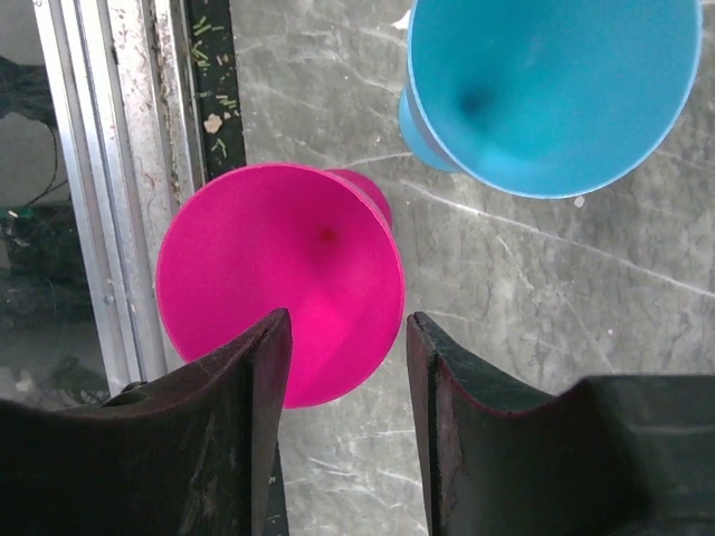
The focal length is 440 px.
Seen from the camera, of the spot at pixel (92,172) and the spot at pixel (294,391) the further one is the spot at pixel (92,172).
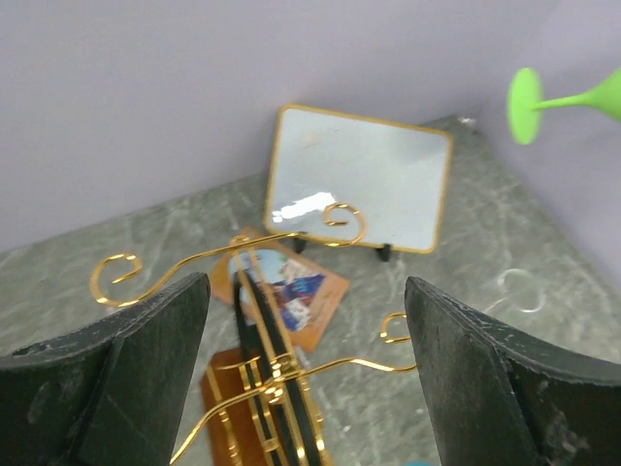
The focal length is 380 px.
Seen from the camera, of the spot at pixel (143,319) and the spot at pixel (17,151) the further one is the spot at pixel (17,151).
